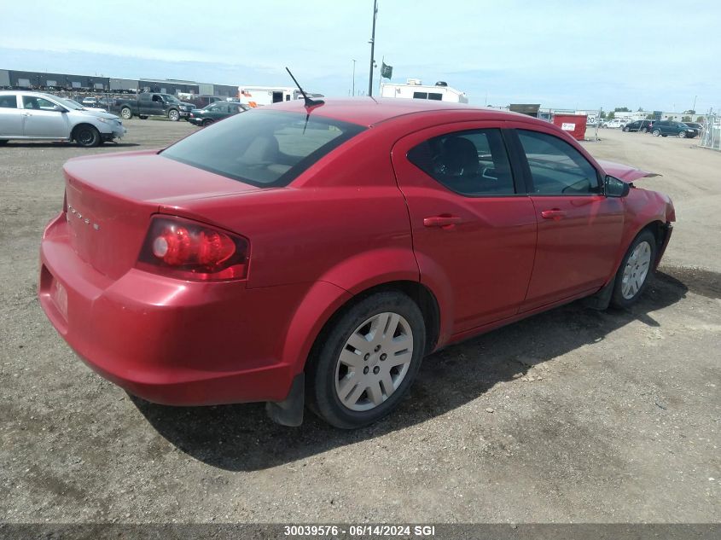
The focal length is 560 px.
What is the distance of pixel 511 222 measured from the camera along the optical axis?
3.30 metres

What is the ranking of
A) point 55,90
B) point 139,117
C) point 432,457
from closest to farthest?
point 432,457
point 139,117
point 55,90

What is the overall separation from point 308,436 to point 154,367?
0.96 metres

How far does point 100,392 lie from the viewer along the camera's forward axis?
10.0 feet

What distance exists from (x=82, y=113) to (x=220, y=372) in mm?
16232

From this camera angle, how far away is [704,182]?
1453 cm

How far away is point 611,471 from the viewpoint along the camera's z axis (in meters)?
2.70

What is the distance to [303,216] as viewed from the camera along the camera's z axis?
94.0 inches

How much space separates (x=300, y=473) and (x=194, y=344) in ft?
2.71

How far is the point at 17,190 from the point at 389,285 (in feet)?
26.7

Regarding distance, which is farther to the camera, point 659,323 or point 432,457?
point 659,323

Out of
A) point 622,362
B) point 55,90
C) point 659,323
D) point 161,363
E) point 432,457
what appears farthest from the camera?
point 55,90

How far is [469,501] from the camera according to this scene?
2.44 m

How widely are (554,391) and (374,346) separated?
1.34 m

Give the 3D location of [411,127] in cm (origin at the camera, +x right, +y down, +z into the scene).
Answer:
(27, -76, 297)

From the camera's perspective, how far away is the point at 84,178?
2650 millimetres

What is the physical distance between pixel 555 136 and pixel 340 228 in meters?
2.11

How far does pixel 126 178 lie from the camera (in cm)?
260

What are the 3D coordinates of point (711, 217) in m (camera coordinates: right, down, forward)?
(6.09, -0.92, 9.65)

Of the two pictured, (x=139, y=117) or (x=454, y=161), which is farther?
(x=139, y=117)

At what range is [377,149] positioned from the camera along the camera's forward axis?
9.15 feet

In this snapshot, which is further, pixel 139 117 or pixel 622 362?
pixel 139 117

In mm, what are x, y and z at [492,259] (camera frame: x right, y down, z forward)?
(771, -60, 3236)
